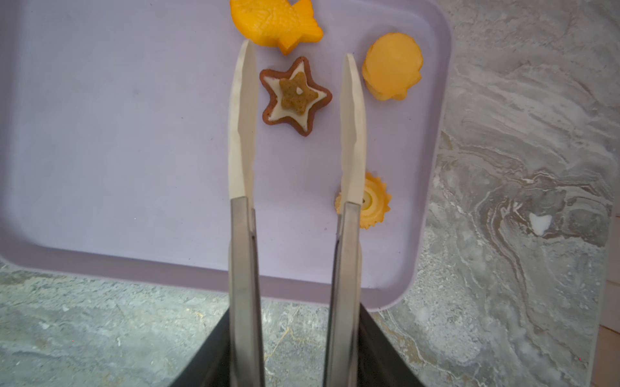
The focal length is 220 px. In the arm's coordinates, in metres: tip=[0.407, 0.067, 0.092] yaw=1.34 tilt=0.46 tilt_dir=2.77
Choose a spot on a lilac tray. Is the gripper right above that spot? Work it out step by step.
Lilac tray: pixel (117, 71)
Spot straight below the gripper: (297, 258)
Error right in the picture ≈ -0.130 m
Error up in the picture ≈ 0.129 m
Picture right, in the arm's axes = (cos(yaw), sin(yaw)) = (cos(1.34), sin(1.34)) = (0.229, 0.973)
Picture up, in the arm's axes = (-sin(yaw), cos(yaw)) = (-0.973, 0.229)
Move = error right × picture right + error up × picture up = -0.130 × (0.229, 0.973) + 0.129 × (-0.973, 0.229) = (-0.155, -0.097) m
New position = tip + move = (0.407, 0.067) + (-0.155, -0.097) = (0.252, -0.030) m
Distance to move = √((-0.155)² + (-0.097)²) = 0.183 m
Lined up (within 0.02 m)? 0.183 ≥ 0.02, so no
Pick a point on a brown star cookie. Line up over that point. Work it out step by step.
Brown star cookie: pixel (298, 97)
Spot straight below the gripper: (297, 258)
Error right in the picture ≈ -0.003 m
Error up in the picture ≈ 0.111 m
Picture right, in the arm's axes = (cos(yaw), sin(yaw)) = (cos(1.34), sin(1.34)) = (0.229, 0.973)
Picture up, in the arm's axes = (-sin(yaw), cos(yaw)) = (-0.973, 0.229)
Move = error right × picture right + error up × picture up = -0.003 × (0.229, 0.973) + 0.111 × (-0.973, 0.229) = (-0.109, 0.022) m
New position = tip + move = (0.407, 0.067) + (-0.109, 0.022) = (0.298, 0.089) m
Distance to move = √((-0.109)² + 0.022²) = 0.111 m
Already lined up (within 0.02 m)? 0.111 ≥ 0.02, so no
